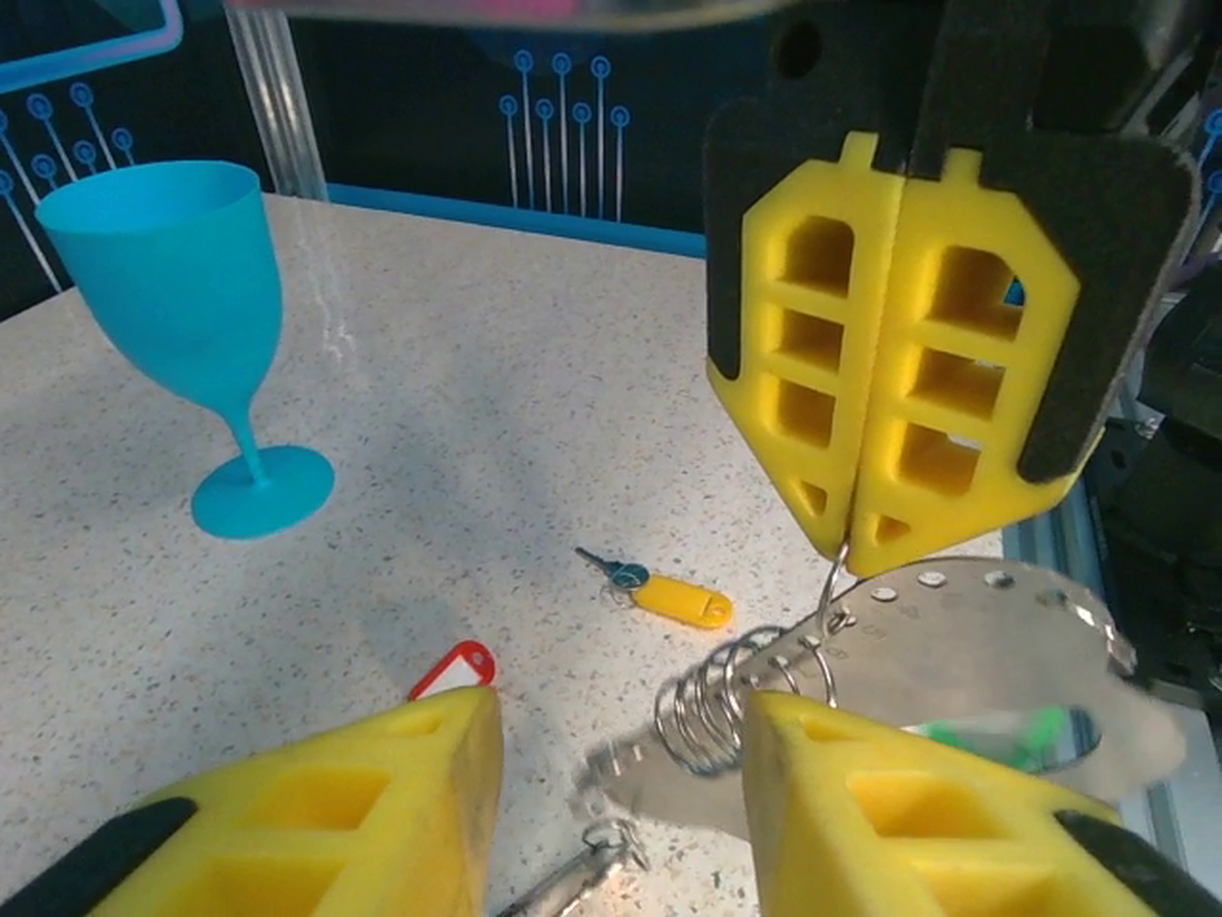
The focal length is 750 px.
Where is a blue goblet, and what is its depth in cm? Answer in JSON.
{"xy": [163, 243], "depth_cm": 28.2}
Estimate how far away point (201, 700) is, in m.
0.310
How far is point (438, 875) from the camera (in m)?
0.069
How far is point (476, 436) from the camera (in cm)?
44.8
